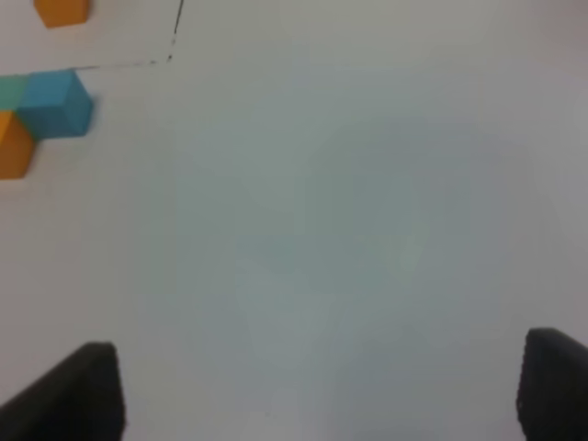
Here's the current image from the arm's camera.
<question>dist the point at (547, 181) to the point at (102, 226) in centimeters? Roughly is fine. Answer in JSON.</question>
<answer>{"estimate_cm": 32}</answer>
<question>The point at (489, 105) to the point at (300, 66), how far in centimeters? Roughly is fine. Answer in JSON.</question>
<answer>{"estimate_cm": 16}</answer>
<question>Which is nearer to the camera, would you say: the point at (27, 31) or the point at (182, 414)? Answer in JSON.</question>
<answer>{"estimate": "point at (182, 414)"}</answer>
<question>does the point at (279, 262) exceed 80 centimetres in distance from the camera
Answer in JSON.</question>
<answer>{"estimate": false}</answer>
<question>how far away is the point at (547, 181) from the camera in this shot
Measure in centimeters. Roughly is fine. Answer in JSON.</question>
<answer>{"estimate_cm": 39}</answer>
